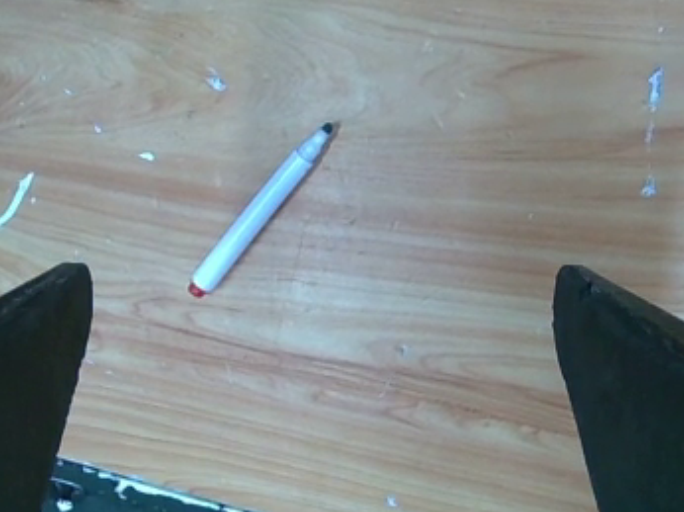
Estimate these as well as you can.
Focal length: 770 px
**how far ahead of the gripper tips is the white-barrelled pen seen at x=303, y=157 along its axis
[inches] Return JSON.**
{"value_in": 4.3}

